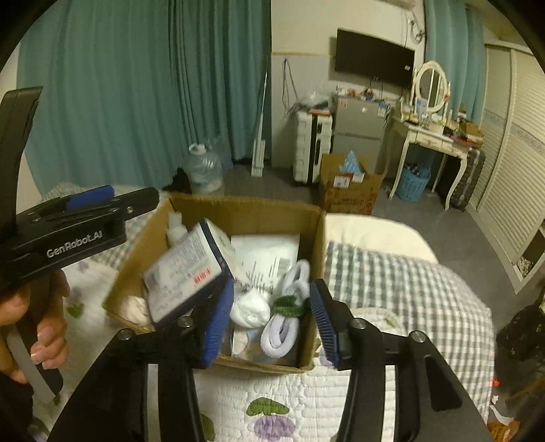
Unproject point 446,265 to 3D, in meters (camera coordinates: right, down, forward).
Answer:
(1.223, 0.261, 1.081)

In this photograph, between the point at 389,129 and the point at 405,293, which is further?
the point at 389,129

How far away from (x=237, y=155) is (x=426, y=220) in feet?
6.23

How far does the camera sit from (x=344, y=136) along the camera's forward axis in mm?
1421

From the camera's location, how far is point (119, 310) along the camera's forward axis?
0.18 metres

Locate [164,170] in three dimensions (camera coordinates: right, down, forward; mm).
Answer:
(-957, -517, 1649)

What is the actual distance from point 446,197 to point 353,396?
90.31 inches

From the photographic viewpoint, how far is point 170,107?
60.01 inches

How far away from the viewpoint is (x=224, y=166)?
1938 millimetres

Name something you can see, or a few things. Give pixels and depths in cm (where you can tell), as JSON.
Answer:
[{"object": "green band", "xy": [286, 312]}, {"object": "open cardboard box", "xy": [249, 212], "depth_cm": 27.1}, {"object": "blue-edged packet", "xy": [187, 272], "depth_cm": 18.6}, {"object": "floral quilt", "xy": [273, 401], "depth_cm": 19.0}]

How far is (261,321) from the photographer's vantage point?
0.20 m

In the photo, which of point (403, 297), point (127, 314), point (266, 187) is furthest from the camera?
point (266, 187)

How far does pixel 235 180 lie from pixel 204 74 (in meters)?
1.11

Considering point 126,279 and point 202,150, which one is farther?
point 202,150

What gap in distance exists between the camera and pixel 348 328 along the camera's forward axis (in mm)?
71

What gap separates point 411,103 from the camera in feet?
4.29

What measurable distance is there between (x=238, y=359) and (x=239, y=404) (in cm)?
11.9

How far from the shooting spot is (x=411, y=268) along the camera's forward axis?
292mm
